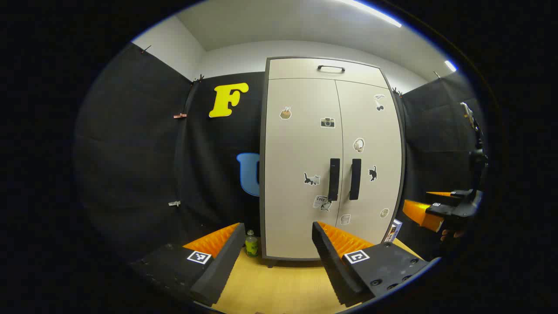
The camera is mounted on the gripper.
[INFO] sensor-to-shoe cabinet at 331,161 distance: 38.5 centimetres.
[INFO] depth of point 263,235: 44.9 centimetres.
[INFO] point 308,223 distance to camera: 42.9 centimetres.
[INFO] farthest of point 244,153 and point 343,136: Point 244,153.
